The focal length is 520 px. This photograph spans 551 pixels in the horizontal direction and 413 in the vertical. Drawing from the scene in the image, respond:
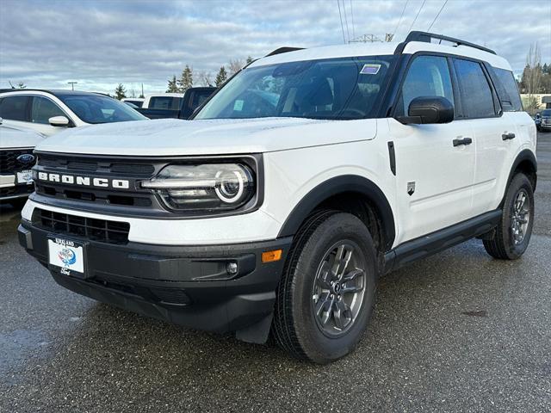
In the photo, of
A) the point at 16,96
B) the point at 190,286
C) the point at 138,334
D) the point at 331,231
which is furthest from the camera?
the point at 16,96

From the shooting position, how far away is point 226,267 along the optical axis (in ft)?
7.77

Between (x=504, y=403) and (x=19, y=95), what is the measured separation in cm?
846

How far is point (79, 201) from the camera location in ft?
8.75

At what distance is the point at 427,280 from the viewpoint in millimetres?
4461

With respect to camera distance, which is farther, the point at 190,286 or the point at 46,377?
the point at 46,377

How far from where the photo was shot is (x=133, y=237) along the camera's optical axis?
93.9 inches

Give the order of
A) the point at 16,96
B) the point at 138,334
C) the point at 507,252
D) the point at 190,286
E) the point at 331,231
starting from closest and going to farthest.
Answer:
the point at 190,286 < the point at 331,231 < the point at 138,334 < the point at 507,252 < the point at 16,96

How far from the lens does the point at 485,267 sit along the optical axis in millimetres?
4879

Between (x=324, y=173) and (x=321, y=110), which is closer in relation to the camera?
(x=324, y=173)

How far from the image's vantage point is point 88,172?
2619 millimetres

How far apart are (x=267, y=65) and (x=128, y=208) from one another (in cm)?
220

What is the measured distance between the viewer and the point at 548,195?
8.91m

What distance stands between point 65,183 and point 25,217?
497 mm

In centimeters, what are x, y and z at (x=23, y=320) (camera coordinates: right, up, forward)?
(-173, -79, 356)

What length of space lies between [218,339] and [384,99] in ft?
6.10

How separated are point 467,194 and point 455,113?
64 cm

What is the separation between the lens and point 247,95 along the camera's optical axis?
4.02 meters

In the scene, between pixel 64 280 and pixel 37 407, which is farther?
pixel 64 280

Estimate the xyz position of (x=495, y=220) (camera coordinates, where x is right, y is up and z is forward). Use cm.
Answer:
(196, -13, 461)

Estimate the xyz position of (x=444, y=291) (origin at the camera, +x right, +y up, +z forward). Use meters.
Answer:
(1.37, -0.69, 4.19)

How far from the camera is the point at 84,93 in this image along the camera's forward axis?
8.55 meters

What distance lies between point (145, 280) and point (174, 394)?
678 millimetres
